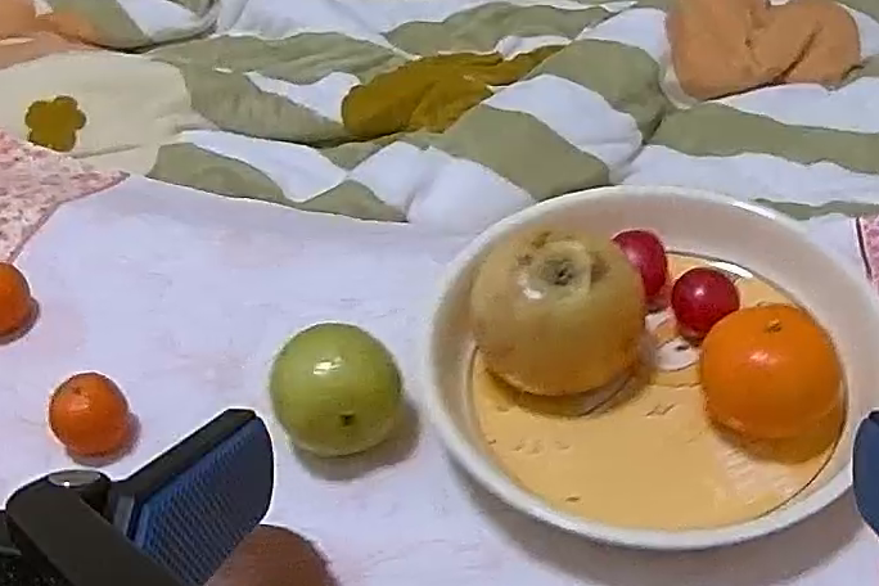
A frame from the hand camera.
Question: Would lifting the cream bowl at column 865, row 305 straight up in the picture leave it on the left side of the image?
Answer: No.

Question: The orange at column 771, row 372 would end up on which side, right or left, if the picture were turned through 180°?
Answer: Left.

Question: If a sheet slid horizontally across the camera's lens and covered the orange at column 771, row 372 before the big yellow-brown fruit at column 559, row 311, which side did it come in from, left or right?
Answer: Right.

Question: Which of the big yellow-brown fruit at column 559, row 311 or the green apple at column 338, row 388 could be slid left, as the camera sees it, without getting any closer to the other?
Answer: The green apple.

